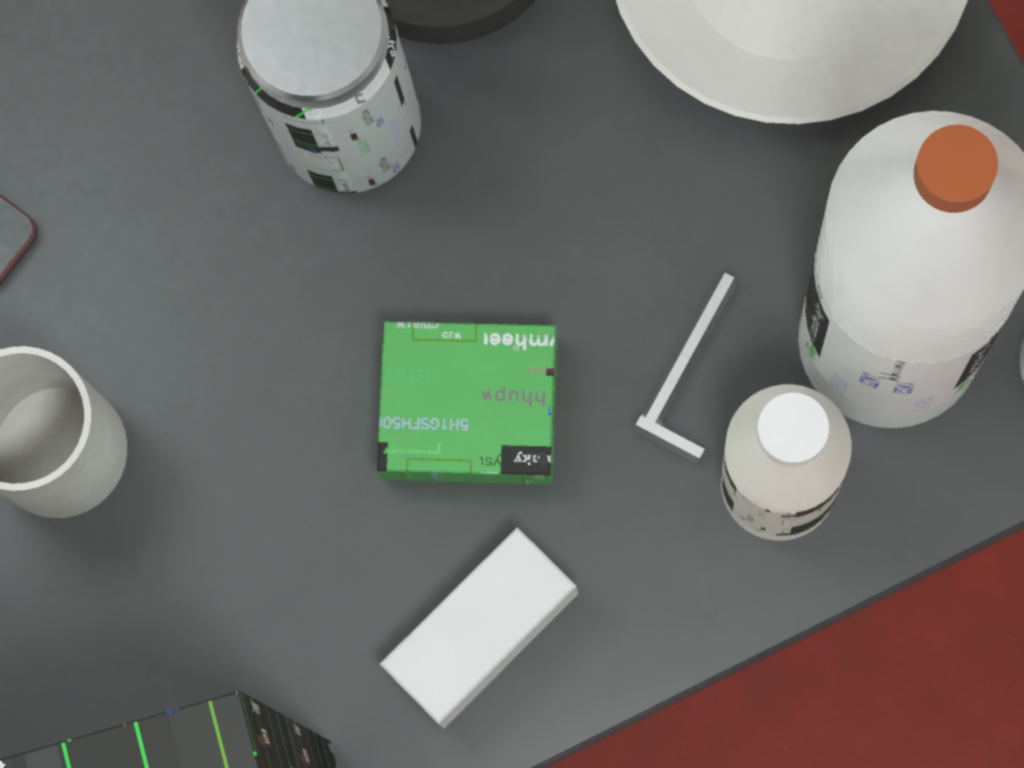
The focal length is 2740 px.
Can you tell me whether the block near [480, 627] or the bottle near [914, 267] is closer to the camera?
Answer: Between the bottle near [914, 267] and the block near [480, 627], the nearer to the camera turns out to be the bottle.
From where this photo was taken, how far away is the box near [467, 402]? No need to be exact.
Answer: Relative to the camera, the box near [467, 402] sits at a depth of 4 ft.
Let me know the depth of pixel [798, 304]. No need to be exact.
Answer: The distance between the lens and pixel [798, 304] is 4 ft.
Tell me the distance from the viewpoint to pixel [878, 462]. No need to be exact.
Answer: In camera coordinates, pixel [878, 462] has a depth of 4 ft.
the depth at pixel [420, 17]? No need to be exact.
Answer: Relative to the camera, pixel [420, 17] sits at a depth of 4 ft.
